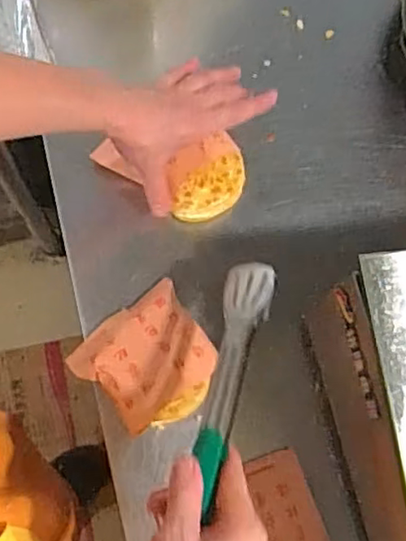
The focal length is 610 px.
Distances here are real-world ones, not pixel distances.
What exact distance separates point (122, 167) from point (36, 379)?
2.846ft

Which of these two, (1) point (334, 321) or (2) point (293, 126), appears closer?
(1) point (334, 321)

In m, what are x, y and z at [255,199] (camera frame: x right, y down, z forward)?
(0.057, -0.078, 0.673)

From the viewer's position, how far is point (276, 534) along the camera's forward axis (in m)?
0.565

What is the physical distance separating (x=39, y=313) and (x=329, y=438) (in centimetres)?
94.4

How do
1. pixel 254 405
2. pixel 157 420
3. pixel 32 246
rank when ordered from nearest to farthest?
pixel 157 420, pixel 254 405, pixel 32 246

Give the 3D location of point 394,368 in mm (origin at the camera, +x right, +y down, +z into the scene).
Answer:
(132, 69, 429)

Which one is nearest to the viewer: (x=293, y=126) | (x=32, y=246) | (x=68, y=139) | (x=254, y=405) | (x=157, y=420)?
(x=157, y=420)

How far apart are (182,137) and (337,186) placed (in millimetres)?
209

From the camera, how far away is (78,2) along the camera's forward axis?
2.473 ft

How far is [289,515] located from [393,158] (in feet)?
1.296

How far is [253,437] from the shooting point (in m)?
0.638

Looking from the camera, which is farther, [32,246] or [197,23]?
[32,246]

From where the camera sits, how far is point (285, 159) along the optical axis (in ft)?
2.282

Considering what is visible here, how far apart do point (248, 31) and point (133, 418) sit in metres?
0.466

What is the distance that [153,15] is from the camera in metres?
0.749

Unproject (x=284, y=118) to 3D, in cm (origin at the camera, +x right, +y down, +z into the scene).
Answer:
(9.3, -17.5, 70.8)

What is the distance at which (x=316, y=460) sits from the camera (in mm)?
614

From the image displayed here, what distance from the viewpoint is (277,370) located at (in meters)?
0.633

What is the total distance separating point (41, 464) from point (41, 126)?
16.19 inches

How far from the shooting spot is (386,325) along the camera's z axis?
437mm

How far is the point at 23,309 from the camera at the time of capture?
1402 mm

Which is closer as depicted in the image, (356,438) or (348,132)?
(356,438)
